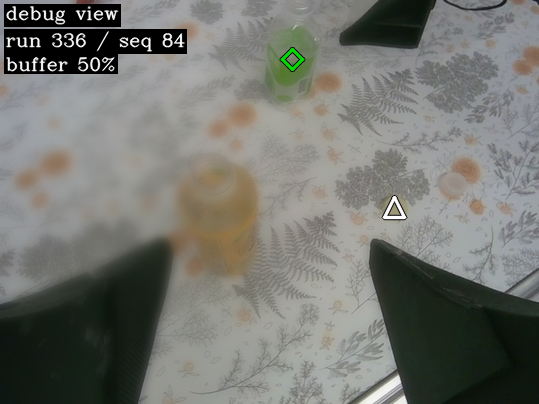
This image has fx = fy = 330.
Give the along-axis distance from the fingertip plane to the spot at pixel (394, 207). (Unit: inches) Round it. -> ~7 in
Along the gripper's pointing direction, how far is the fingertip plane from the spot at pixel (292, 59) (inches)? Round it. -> ~12 in
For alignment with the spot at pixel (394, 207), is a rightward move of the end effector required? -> yep
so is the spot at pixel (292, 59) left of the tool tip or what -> nope
